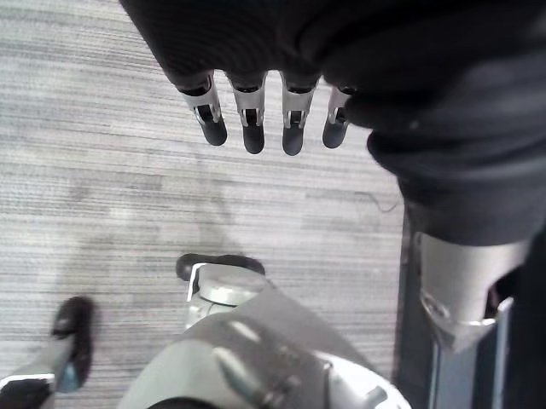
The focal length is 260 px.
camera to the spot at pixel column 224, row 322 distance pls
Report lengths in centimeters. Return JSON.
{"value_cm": 17.4}

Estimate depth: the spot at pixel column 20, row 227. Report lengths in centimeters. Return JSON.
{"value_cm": 50.6}

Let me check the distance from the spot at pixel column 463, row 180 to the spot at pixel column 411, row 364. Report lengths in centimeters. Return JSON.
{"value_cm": 69.5}

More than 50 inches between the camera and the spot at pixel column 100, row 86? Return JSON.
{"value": false}

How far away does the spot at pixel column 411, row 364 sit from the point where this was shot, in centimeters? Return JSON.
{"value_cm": 59.9}

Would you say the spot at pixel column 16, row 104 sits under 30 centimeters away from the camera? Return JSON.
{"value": false}

